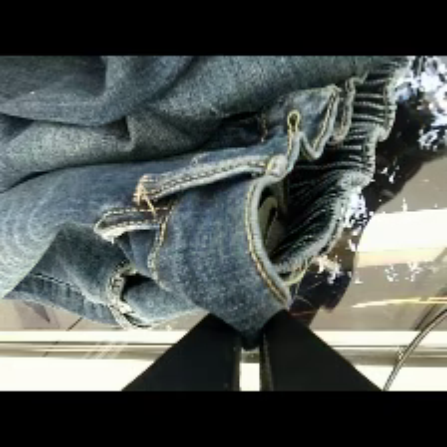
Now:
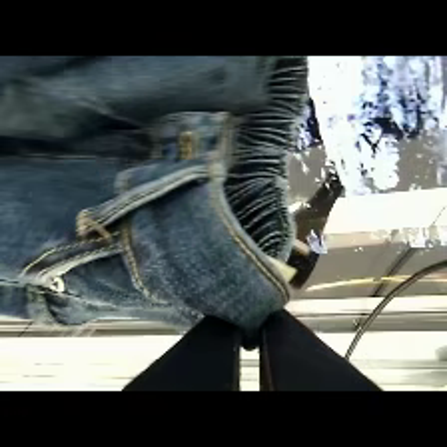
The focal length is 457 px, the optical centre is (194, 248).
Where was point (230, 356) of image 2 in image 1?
on the gripper
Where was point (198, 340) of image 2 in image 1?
on the gripper
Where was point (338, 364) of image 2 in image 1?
on the gripper
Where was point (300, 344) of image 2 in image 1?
on the gripper
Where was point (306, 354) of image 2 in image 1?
on the gripper
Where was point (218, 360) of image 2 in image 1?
on the gripper
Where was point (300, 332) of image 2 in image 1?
on the gripper
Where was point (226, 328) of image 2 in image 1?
on the gripper
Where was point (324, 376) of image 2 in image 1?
on the gripper
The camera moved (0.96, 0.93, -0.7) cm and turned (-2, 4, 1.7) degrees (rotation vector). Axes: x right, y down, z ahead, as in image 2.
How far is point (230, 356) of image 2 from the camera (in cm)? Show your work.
In image 1: it moves with the camera, so can't triangulate
Estimated depth ≈ 11.6 cm
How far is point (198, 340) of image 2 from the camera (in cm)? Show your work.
In image 1: it moves with the camera, so can't triangulate
Estimated depth ≈ 12.3 cm
